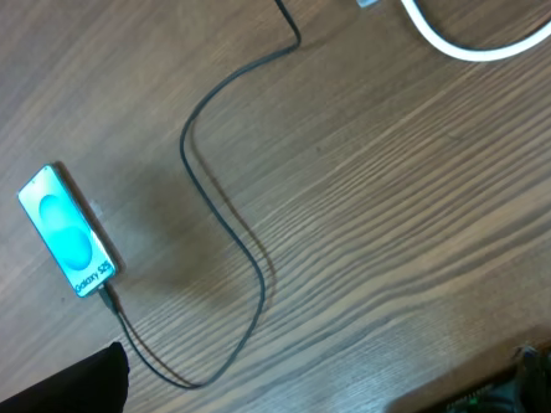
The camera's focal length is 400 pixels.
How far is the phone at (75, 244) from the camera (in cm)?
45.7
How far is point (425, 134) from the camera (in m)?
0.340
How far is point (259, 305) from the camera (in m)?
0.403
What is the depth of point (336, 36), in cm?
34.9
